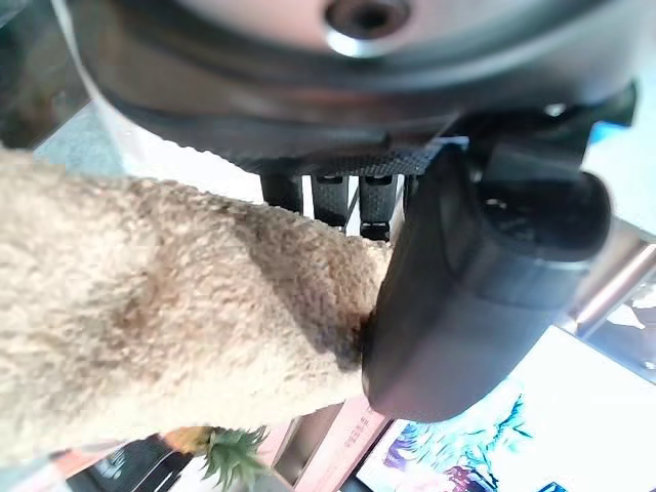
1. Depth reading at the spot at pixel (24, 293), in metres?
about 0.078 metres
2. Depth reading at the spot at pixel (462, 372), in metres?
about 0.078 metres
3. Depth reading at the spot at pixel (411, 295), in metres?
about 0.073 metres
